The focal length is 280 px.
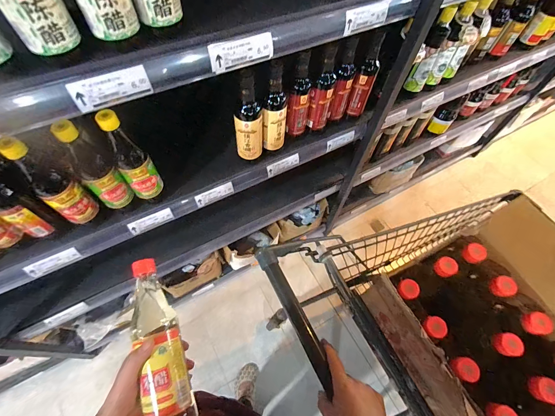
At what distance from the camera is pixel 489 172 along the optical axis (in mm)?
1803

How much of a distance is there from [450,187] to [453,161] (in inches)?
9.19

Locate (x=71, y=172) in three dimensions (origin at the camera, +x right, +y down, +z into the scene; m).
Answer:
(-0.380, -0.066, 0.511)

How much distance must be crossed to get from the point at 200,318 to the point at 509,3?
164.5 cm

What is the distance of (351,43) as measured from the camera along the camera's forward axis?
634 mm

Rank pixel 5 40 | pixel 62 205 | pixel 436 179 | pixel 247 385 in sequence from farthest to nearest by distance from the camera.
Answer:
1. pixel 436 179
2. pixel 247 385
3. pixel 62 205
4. pixel 5 40

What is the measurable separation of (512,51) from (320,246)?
1.235 metres

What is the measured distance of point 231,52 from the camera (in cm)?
43.5

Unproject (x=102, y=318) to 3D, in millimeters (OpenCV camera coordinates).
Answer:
(-621, 393, 984)

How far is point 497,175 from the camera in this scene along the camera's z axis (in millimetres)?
1788

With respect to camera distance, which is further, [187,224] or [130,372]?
[187,224]

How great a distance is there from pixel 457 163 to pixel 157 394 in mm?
2134

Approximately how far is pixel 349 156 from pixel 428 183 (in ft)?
3.167

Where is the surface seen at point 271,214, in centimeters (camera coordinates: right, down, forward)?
(-2.2, 2.4, 106.8)

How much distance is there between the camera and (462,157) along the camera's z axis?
72.07 inches

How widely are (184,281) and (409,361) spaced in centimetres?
86.9

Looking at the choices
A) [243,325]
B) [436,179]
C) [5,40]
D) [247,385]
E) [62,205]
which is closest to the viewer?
[5,40]

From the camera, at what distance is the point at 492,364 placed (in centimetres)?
50.1

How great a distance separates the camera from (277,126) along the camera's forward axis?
2.187 feet

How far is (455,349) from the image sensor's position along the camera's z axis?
0.518 m

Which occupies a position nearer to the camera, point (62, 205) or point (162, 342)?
point (162, 342)

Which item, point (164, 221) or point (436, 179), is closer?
point (164, 221)

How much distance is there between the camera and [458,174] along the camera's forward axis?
1805 mm
